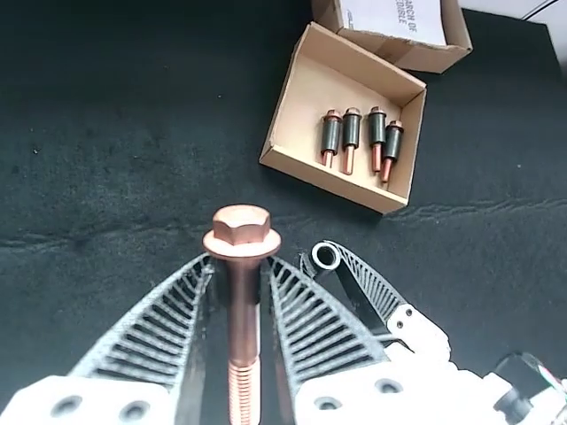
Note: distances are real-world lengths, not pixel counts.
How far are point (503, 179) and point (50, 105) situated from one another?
0.52 metres

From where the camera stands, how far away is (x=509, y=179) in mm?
530

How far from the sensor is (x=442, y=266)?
45.0 centimetres

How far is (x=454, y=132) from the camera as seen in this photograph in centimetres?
51.3

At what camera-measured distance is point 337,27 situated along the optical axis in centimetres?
42.7

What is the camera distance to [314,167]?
381 millimetres

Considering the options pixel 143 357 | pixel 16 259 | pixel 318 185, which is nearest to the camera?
pixel 143 357

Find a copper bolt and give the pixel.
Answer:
(240,305)

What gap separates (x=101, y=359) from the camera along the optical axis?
84 millimetres

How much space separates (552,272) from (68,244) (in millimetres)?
555

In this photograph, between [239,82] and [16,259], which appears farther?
[239,82]

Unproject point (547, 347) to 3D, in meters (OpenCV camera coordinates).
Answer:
(0.325, 0.168, 0.478)

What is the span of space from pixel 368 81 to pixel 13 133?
0.36 meters

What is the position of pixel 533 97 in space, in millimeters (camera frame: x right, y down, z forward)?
(384, -161, 597)

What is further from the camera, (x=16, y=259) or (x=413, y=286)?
(x=413, y=286)

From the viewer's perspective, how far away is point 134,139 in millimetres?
357

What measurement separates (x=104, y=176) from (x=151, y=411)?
0.30 meters

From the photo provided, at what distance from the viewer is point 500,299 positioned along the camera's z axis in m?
0.47
